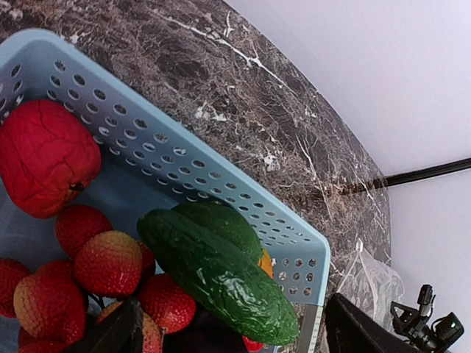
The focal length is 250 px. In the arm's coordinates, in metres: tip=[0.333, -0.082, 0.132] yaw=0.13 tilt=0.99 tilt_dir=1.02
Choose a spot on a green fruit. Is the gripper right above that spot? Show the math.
Green fruit: at (207, 265)
Going straight down, the gripper lands at: (172, 294)
Offset right in the picture ≈ 0.007 m
Offset up in the picture ≈ 0.018 m
Picture right, in the arm's axes = (cos(yaw), sin(yaw)) = (cos(0.13), sin(0.13)) = (0.992, 0.130)
Picture up, in the arm's axes = (-sin(yaw), cos(yaw)) = (-0.130, 0.992)
Move = offset right × picture right + offset up × picture up = 0.007 × (0.992, 0.130) + 0.018 × (-0.130, 0.992) = (0.005, 0.019) m
New position = tip + move = (0.333, -0.082) + (0.005, 0.019) = (0.338, -0.063) m
Distance to move = √(0.005² + 0.019²) = 0.01965 m
Lined up (within 0.02 m)? 0.01965 < 0.02, so yes
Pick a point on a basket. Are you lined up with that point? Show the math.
Basket: at (157, 165)
Going straight down, the gripper lands at: (172, 294)
Offset right in the picture ≈ 0.004 m
Offset up in the picture ≈ 0.085 m
Picture right, in the arm's axes = (cos(yaw), sin(yaw)) = (cos(0.13), sin(0.13)) = (0.992, 0.130)
Picture up, in the arm's axes = (-sin(yaw), cos(yaw)) = (-0.130, 0.992)
Move = offset right × picture right + offset up × picture up = 0.004 × (0.992, 0.130) + 0.085 × (-0.130, 0.992) = (-0.007, 0.085) m
New position = tip + move = (0.333, -0.082) + (-0.007, 0.085) = (0.326, 0.003) m
Distance to move = √((-0.007)² + 0.085²) = 0.085 m
Lined up (within 0.02 m)? 0.085 ≥ 0.02, so no
